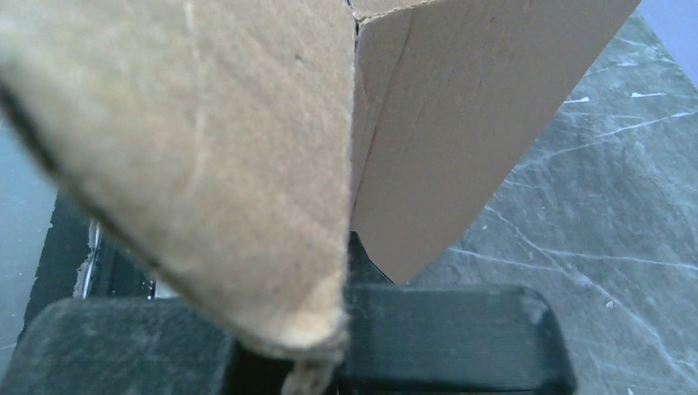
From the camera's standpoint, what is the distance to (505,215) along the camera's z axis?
15.58 inches

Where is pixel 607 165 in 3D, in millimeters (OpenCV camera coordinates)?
(306, -36, 429)

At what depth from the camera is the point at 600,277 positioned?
366 mm

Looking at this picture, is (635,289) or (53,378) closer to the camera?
(53,378)

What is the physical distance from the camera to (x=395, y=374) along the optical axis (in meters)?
0.029

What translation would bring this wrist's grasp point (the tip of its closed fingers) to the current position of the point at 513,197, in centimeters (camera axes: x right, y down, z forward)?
(18.6, -1.6, 25.7)

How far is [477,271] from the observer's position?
0.367 m

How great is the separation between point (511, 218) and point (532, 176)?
0.066 metres

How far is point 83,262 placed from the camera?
359 mm

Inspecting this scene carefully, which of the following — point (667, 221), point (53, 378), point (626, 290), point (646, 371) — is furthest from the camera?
point (667, 221)

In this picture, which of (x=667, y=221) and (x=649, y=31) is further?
(x=649, y=31)

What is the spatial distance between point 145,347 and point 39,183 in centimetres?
50.3

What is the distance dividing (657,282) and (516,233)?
0.483ft

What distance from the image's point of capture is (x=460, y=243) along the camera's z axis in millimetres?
381

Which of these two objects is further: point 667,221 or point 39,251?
point 667,221

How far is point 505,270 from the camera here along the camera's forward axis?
1.207 feet

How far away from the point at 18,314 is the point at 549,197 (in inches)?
22.01

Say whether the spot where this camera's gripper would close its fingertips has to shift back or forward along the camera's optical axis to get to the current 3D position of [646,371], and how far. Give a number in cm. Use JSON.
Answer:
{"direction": "forward", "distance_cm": 17.7}

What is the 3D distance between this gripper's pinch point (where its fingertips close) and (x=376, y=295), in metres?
0.114

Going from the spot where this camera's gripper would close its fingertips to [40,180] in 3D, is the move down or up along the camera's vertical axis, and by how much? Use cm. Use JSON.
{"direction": "up", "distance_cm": 3.6}

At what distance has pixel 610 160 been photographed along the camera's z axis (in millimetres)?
434

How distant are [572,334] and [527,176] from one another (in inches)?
6.91

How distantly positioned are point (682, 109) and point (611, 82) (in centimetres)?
9.4

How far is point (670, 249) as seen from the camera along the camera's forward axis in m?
0.382

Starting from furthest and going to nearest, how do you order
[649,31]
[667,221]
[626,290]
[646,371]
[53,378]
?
[649,31] → [667,221] → [626,290] → [646,371] → [53,378]

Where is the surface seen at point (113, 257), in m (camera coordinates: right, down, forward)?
(-0.249, 0.064, 0.364)

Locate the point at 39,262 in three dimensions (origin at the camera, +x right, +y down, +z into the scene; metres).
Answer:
(-0.320, 0.068, 0.358)
